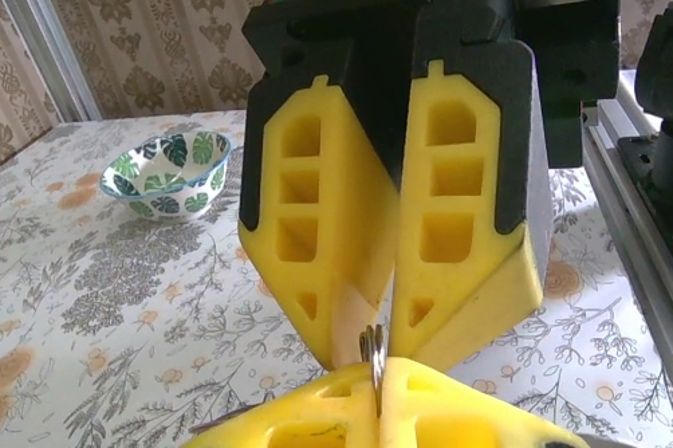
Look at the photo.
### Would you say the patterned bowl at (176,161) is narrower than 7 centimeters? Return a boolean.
false

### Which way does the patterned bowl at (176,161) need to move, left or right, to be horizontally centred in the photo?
right

